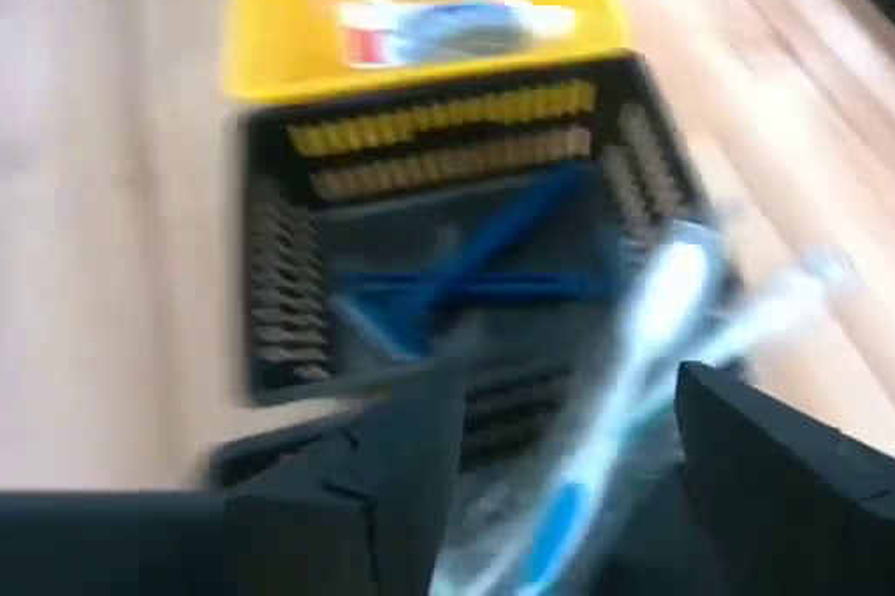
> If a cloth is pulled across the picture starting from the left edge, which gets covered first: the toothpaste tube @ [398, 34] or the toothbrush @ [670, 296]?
The toothpaste tube.
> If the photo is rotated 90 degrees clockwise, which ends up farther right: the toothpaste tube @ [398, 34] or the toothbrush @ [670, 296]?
The toothpaste tube.
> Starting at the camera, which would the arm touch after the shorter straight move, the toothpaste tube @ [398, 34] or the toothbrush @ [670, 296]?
The toothbrush.
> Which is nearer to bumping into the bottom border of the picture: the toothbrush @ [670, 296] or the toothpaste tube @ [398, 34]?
The toothbrush.
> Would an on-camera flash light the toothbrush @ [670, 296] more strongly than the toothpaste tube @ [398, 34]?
Yes.
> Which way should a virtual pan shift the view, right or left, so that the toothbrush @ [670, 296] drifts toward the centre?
Right.
